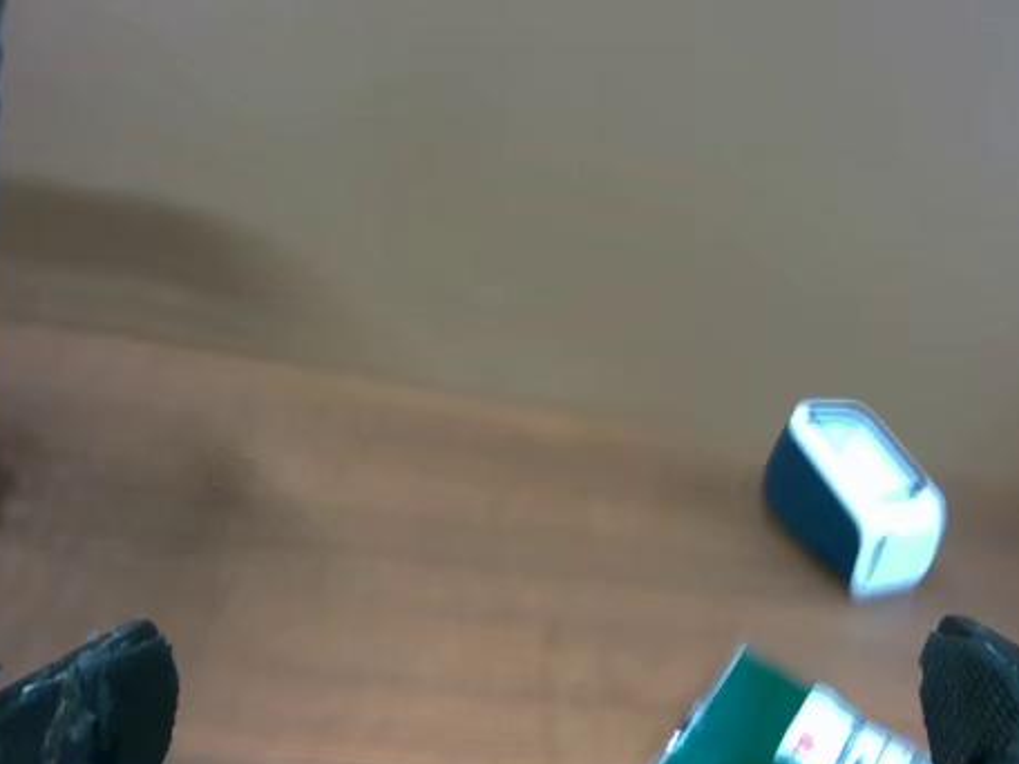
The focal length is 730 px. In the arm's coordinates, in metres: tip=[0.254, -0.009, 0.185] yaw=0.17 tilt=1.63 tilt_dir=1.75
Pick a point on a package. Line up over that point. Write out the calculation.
Package: at (772, 745)
Spot straight below the gripper: below the image
Error right in the image ≈ 0.146 m
Error up in the image ≈ 0.172 m
Image right, in the arm's axes = (cos(yaw), sin(yaw)) = (cos(0.17), sin(0.17)) = (0.986, 0.169)
Image up, in the arm's axes = (-sin(yaw), cos(yaw)) = (-0.169, 0.986)
Move = error right × image right + error up × image up = 0.146 × (0.986, 0.169) + 0.172 × (-0.169, 0.986) = (0.115, 0.194) m
Target = tip + move = (0.254, -0.009) + (0.115, 0.194) = (0.369, 0.185) m
Distance to move = √(0.115² + 0.194²) = 0.226 m
Lined up before the move (within 0.02 m)? 0.226 ≥ 0.02, so no
